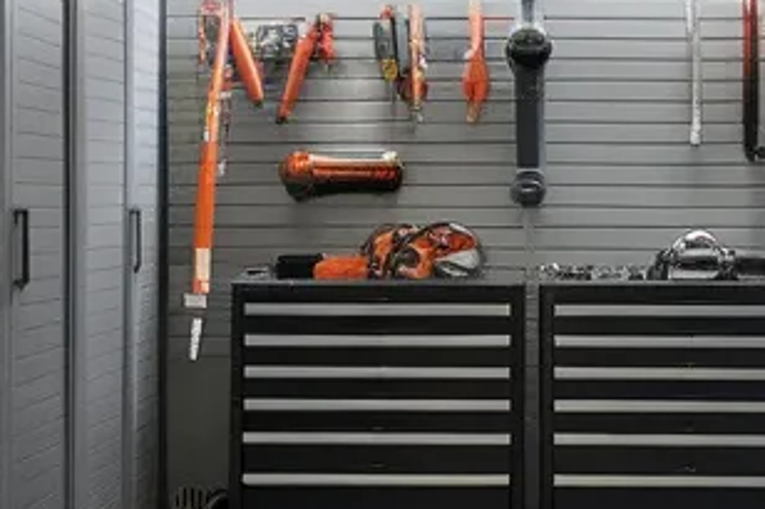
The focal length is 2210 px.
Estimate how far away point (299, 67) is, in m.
7.254
